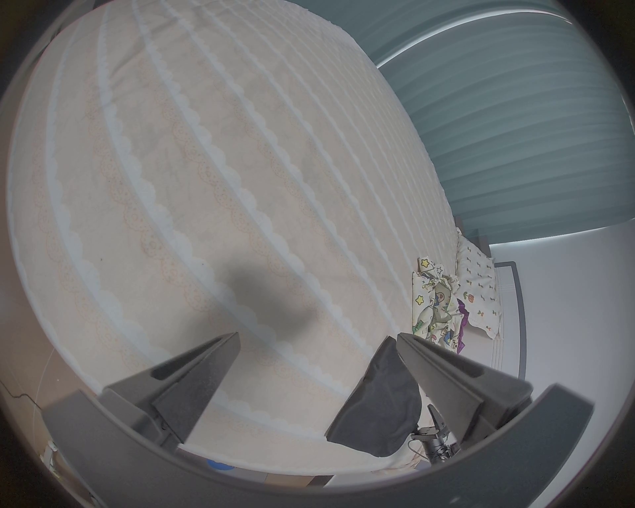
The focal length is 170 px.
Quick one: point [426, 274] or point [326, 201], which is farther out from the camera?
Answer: Point [426, 274].
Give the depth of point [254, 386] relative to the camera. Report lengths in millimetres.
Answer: 138 mm.
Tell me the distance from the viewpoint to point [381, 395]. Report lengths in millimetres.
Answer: 244 mm.
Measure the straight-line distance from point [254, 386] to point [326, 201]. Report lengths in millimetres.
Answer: 235 mm.
